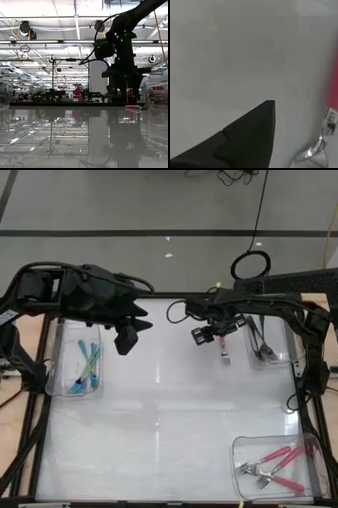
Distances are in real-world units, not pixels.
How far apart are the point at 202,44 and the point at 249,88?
3.6cm

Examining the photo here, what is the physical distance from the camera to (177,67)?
0.143 meters

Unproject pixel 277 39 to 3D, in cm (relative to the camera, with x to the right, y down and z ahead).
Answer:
(1.3, -2.5, 13.6)

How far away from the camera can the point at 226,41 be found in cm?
13.7

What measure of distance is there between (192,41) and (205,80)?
0.023 m

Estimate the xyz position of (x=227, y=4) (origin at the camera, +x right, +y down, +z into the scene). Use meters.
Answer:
(-0.013, -0.042, 0.130)

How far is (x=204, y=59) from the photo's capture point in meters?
0.141

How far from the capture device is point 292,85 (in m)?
0.145

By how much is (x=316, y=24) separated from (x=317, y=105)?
0.166 ft

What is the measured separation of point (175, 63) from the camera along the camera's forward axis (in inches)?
5.59

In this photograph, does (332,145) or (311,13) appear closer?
(311,13)

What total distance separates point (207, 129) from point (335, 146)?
0.083 meters

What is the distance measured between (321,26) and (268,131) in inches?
2.82

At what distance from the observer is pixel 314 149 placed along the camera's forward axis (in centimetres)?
15.9

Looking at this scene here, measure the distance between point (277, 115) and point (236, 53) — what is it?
1.80 inches

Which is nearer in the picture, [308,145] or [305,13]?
[305,13]

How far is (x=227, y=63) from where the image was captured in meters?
0.141

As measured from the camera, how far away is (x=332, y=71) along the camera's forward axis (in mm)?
142

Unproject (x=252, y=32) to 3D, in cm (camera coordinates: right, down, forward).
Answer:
(-0.1, -2.8, 13.5)

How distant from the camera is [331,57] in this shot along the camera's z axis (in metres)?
0.139
